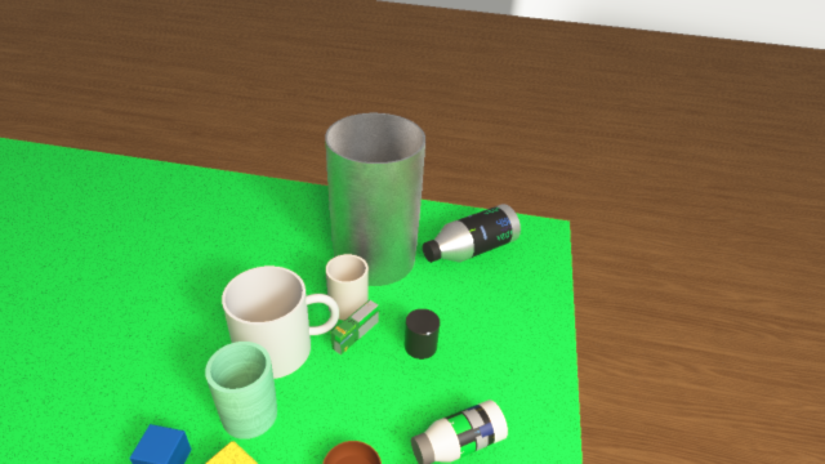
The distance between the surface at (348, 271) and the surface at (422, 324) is 133 millimetres.
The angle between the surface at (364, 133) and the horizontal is 90°.
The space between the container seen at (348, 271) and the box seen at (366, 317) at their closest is 8 millimetres.
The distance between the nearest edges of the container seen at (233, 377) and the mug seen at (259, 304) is 15 millimetres.
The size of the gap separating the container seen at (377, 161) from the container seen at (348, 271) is 14 millimetres.
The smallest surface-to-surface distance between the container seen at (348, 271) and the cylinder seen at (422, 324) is 68 millimetres.
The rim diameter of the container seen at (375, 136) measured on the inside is 118 millimetres.
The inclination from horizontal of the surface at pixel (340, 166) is 90°.
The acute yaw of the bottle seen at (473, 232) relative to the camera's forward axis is 56°.
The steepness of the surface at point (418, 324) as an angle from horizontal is 1°.
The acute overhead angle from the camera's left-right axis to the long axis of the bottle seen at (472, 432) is 25°.
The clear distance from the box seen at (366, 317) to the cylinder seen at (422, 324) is 45 millimetres.
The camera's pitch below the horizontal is 39°.
